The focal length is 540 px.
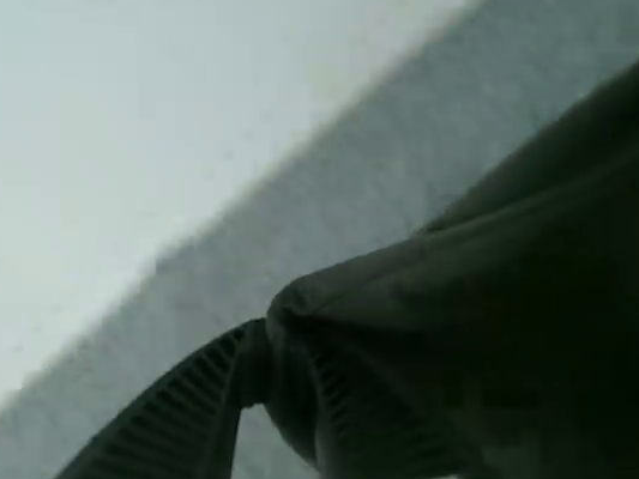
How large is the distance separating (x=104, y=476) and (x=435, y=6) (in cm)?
33.0

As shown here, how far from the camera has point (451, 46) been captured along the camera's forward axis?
32.2 centimetres

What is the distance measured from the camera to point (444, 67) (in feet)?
1.048

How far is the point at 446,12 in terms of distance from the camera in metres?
0.333

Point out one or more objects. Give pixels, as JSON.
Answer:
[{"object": "olive shirt", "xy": [501, 296]}]

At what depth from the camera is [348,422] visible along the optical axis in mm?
95

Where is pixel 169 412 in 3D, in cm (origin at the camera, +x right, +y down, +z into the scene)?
(-2.7, 3.1, 9.6)

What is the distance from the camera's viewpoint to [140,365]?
364 millimetres

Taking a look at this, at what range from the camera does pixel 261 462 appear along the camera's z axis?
0.282 meters

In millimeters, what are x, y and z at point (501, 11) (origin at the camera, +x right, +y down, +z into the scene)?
(104, -130, 312)

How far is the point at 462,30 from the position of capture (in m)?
0.322

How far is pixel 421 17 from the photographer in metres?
0.340
